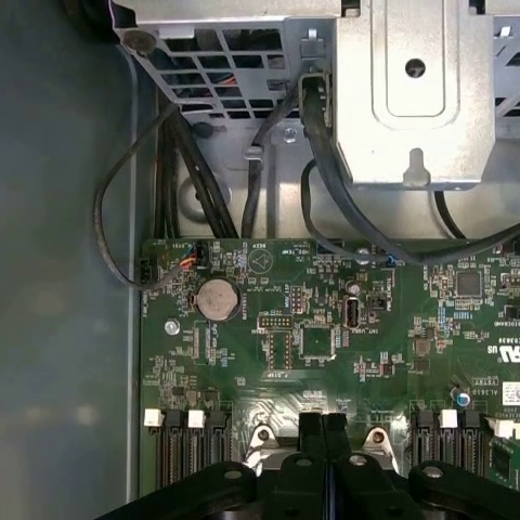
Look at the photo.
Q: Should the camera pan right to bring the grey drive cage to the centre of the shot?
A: yes
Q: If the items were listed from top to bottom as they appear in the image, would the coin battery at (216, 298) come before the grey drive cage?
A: no
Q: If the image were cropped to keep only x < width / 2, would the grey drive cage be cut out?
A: yes
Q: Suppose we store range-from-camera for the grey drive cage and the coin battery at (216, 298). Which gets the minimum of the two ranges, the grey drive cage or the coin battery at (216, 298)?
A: the grey drive cage
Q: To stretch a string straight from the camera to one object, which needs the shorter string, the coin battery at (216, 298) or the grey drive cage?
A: the grey drive cage
